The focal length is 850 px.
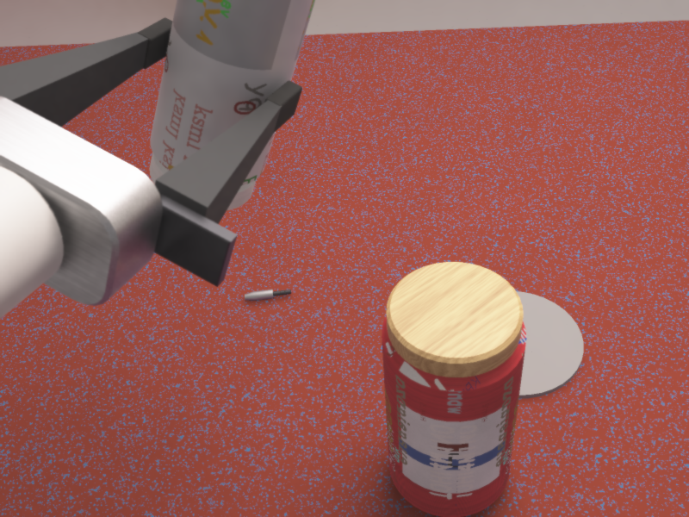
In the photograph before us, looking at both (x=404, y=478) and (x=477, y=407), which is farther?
(x=404, y=478)

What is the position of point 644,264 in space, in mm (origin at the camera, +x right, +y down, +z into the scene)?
(231, 4, 654)

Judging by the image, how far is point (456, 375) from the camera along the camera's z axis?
41.6cm

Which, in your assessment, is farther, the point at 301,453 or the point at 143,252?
the point at 301,453

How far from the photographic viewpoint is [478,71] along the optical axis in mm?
859

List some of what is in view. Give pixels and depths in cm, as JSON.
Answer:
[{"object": "jar", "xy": [452, 385], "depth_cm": 42.1}, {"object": "plug", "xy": [264, 295], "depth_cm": 64.9}]

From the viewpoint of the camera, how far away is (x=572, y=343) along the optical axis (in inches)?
23.56

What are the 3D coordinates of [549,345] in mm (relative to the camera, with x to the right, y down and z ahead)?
(144, 62, 598)

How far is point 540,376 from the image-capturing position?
0.58 m

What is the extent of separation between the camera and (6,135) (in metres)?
0.29

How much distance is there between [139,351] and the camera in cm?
62.5

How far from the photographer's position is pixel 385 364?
45.1cm

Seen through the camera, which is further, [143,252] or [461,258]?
[461,258]

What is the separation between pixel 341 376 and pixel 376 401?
0.03 m

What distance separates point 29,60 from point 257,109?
0.311 feet

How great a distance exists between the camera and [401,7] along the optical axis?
2298mm

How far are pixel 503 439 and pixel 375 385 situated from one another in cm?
13.7

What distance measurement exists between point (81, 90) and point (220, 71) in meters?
0.06
